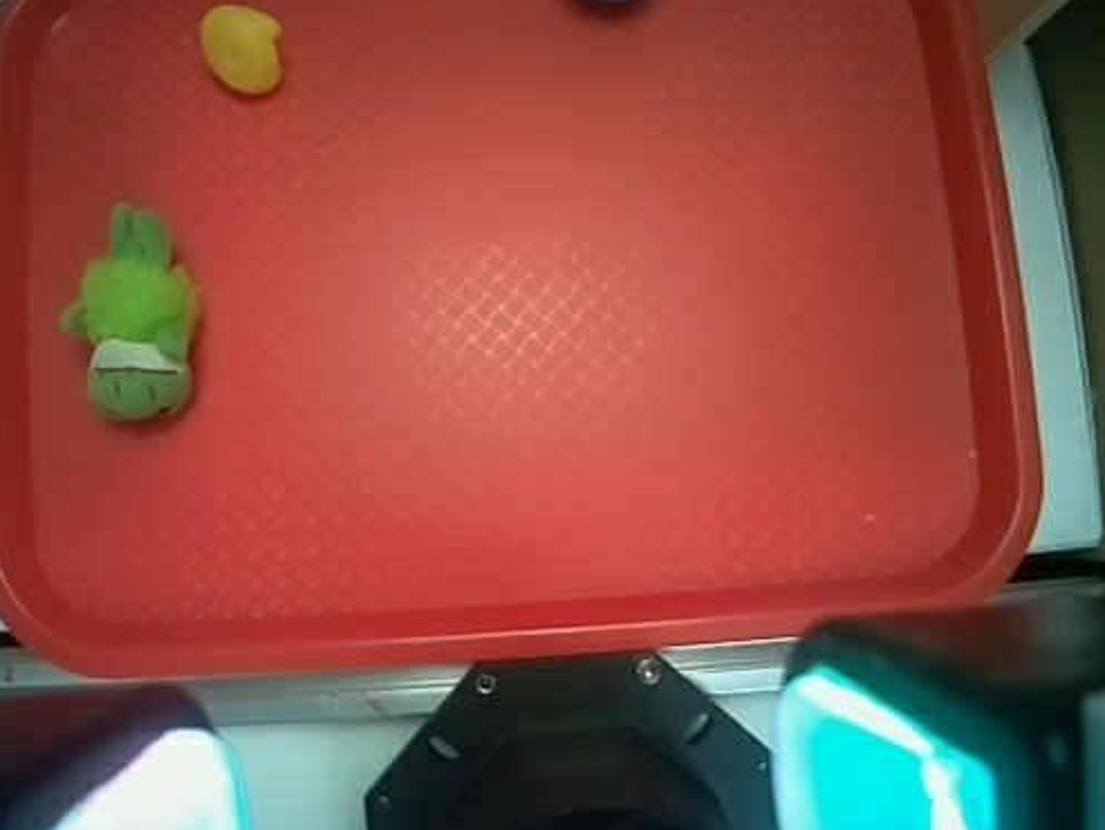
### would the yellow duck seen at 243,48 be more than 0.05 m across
no

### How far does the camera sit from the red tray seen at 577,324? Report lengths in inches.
around 11.3 in

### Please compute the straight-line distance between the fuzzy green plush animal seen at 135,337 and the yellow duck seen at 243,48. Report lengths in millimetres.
around 120 mm

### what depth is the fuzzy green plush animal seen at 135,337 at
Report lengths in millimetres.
around 255 mm

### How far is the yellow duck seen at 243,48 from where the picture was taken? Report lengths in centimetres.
around 27.3 cm

